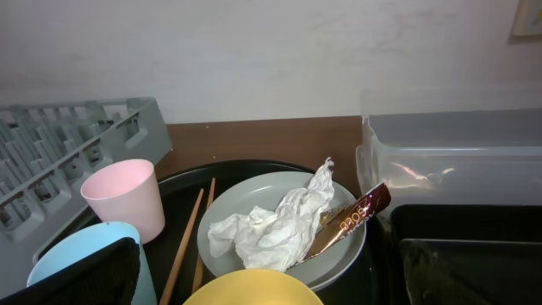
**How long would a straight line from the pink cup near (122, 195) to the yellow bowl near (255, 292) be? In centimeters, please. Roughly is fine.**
roughly 17 cm

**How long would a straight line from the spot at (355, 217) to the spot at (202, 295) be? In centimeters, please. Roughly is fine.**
roughly 16 cm

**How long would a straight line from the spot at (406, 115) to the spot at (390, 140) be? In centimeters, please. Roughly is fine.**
roughly 5 cm

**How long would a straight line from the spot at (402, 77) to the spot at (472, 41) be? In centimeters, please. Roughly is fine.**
roughly 13 cm

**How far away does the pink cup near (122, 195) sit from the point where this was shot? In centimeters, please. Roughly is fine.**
28 cm from the camera.

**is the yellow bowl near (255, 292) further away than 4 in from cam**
Yes.

